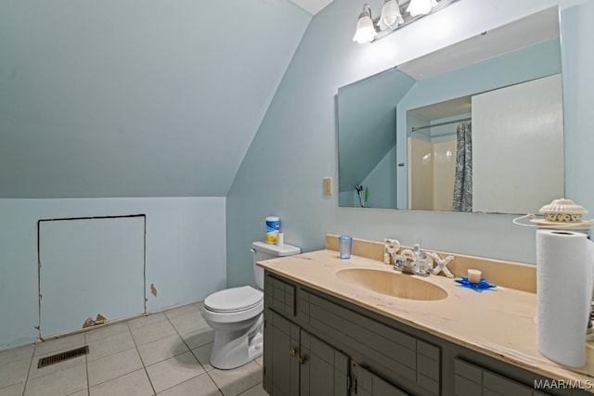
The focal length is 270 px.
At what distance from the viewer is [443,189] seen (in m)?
1.27

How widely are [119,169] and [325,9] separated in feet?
6.56

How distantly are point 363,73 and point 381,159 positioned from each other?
21.0 inches

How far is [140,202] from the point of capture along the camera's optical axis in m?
2.61

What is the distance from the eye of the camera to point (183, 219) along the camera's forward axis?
9.35 ft

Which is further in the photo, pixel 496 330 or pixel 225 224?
pixel 225 224

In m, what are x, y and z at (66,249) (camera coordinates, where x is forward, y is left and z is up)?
(2.27, 1.92, -0.42)

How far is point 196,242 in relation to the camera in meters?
2.93

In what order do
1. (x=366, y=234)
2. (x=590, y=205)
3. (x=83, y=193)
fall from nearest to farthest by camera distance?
(x=590, y=205)
(x=366, y=234)
(x=83, y=193)

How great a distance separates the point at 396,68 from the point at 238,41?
1111 millimetres

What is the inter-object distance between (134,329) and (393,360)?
2.37 meters

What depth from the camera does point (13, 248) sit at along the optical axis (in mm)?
2076

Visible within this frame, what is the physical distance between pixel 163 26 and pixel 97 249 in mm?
1924

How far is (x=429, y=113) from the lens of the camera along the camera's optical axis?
132 cm

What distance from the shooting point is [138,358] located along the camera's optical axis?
1.95m

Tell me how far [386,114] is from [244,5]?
1.15m

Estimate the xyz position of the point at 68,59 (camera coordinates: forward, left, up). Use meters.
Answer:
(1.56, 1.31, 0.79)

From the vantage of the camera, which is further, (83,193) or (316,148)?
(83,193)

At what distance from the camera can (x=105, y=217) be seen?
2.43 meters

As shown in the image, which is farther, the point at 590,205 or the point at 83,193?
the point at 83,193

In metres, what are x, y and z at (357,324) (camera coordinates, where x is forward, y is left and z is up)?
(0.98, -0.22, -0.45)

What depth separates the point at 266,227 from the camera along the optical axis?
2.27m

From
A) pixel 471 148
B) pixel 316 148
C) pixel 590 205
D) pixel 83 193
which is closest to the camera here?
pixel 590 205
